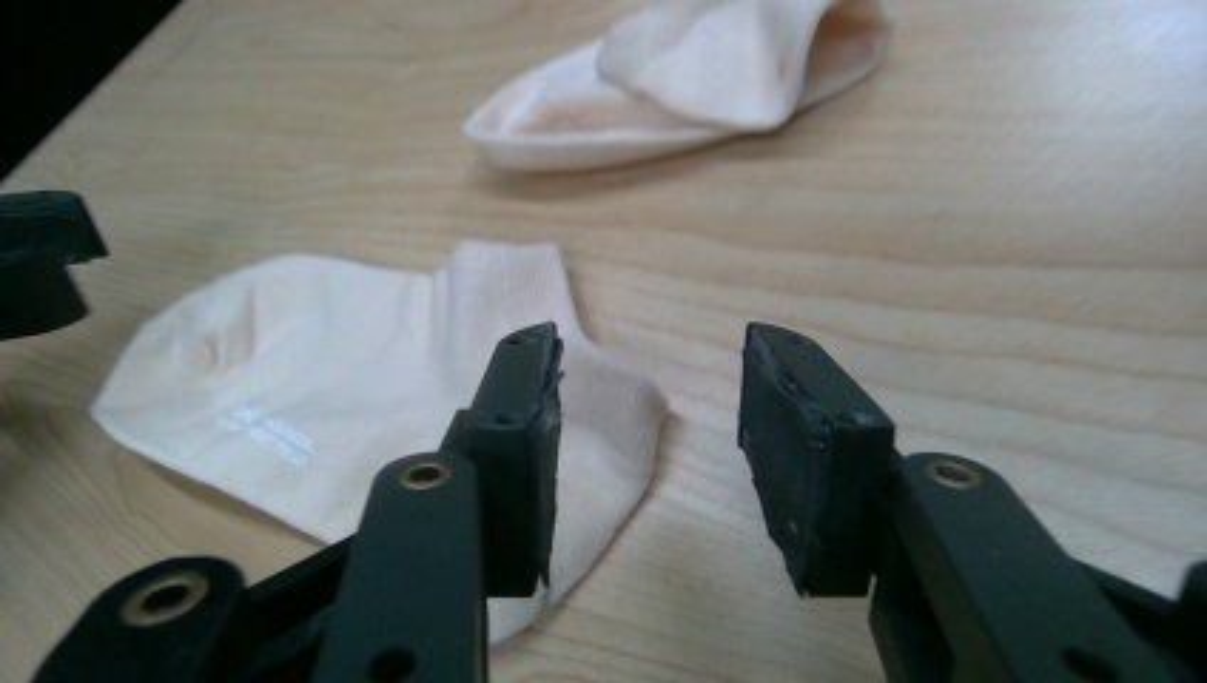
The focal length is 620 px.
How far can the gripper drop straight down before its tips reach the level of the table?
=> I'd estimate 2.5 centimeters.
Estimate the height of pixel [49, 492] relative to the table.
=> Its height is 0.0 centimeters.
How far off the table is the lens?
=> The camera is at 12.0 centimeters.
